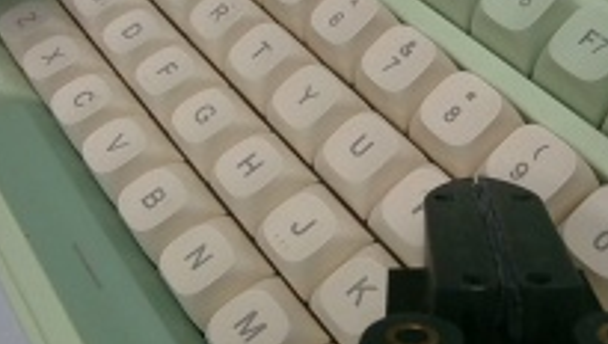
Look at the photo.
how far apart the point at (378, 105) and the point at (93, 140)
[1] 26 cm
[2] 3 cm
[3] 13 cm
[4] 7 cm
[4]

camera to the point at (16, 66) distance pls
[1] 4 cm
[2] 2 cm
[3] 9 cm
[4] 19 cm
[4]

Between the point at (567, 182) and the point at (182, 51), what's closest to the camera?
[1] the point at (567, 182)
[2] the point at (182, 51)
[1]

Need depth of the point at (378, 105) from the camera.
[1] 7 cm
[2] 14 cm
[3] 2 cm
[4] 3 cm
[2]

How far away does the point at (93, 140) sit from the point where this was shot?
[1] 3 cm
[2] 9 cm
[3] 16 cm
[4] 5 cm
[3]

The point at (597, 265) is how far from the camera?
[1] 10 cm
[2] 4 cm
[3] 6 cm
[1]

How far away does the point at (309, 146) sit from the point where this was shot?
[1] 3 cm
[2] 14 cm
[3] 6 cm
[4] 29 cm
[2]

